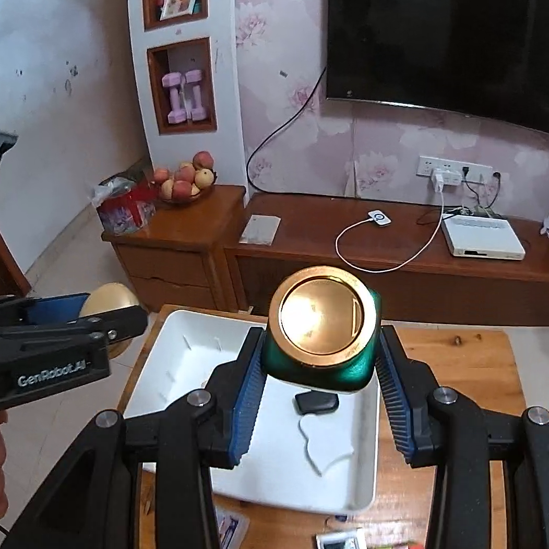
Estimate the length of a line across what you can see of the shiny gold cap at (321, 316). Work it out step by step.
Real size ~ 3.0 cm
Edges: (269, 316), (376, 316)
Size in the image = 376 - 269 = 107 px
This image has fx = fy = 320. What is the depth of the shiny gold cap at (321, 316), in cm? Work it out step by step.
Distance = focal length * real size / size in the image = 320 * 3.0 / 107 = 9.0 cm
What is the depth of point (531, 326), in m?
1.261
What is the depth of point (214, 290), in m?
1.130
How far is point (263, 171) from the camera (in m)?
1.365
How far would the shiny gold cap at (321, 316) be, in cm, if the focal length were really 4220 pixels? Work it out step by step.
Distance = focal length * real size / size in the image = 4220 * 3.0 / 107 = 118.3 cm
